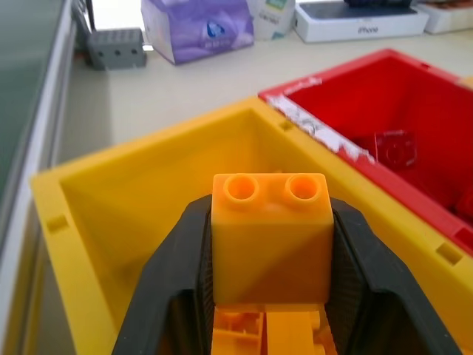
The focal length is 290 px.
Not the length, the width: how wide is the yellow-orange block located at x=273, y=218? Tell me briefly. roughly 1.3 in
